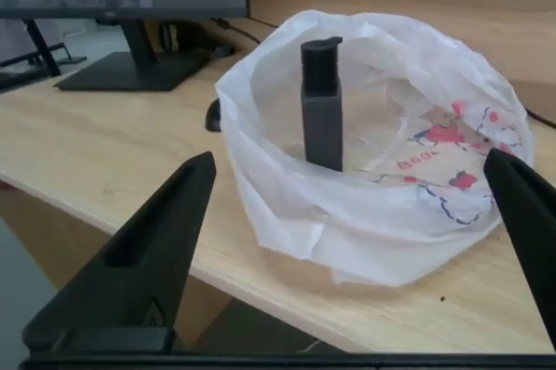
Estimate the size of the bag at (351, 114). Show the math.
Real span ≈ 25.7 cm
Edge pixels: (289, 18), (447, 261)
Span in pixels = √((447 − 289)² + (261 − 18)²) = 290 px
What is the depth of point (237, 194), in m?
0.37
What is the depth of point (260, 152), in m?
0.27
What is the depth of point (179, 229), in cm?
9.4
